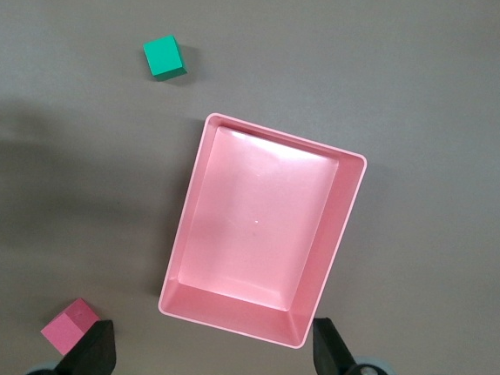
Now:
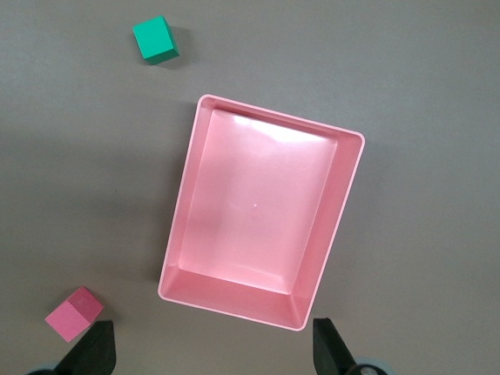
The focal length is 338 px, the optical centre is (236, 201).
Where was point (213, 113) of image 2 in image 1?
[218, 130]
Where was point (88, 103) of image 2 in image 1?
[94, 116]
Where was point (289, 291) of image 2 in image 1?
[288, 308]
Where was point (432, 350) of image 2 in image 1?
[428, 370]
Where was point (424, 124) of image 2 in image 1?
[423, 148]
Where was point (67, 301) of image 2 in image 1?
[64, 313]
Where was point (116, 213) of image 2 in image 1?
[117, 226]
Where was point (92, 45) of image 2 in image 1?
[102, 60]
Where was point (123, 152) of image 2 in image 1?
[127, 165]
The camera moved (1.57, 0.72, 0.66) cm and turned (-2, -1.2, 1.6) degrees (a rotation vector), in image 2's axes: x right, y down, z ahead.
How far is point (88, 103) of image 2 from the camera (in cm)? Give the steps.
Same point in image 1: (94, 116)
Lens distortion: small
Without the rotation = (94, 116) rotated by (2, 1.2, -1.6) degrees = (99, 108)
Shift in x = 99 − 88 = 11 px
Pixels from centre = 99 − 236 = -137 px
Depth = (focal length × move right − pixels from centre × move ahead) ÷ shift = (338 × 1.57 − (-137) × 0.66) ÷ 11 = (530.66 − (-90.42)) ÷ 11 = 621.08 ÷ 11 = 56.5 cm
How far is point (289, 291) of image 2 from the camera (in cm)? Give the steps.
Same point in image 1: (288, 308)
Lens distortion: small
Without the rotation = (288, 308) rotated by (2, 1.2, -1.6) degrees = (297, 294)
Shift in x = 297 − 289 = 8 px, too small to triangulate
Estimated depth ≈ 62.9 cm
